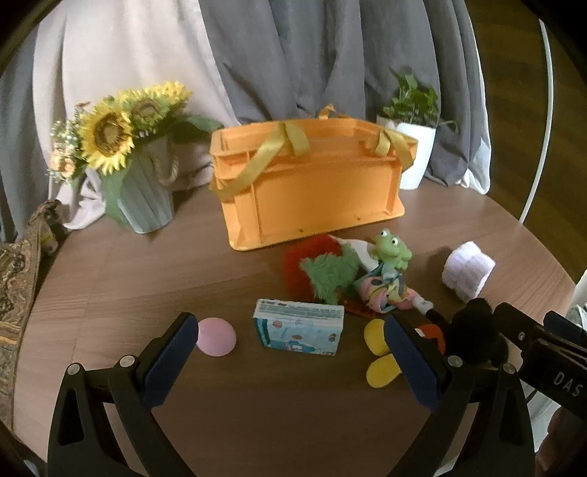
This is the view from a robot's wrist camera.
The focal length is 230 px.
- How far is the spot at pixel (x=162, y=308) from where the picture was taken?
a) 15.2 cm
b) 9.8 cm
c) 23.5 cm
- c
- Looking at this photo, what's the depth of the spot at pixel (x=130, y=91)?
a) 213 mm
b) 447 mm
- a
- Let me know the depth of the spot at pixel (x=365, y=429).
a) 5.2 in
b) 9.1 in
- a
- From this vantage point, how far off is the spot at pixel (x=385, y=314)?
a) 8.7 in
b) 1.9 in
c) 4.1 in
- a
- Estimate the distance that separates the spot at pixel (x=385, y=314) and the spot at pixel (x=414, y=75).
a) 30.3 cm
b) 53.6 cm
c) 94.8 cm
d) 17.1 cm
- b
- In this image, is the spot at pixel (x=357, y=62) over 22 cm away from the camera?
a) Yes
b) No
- a
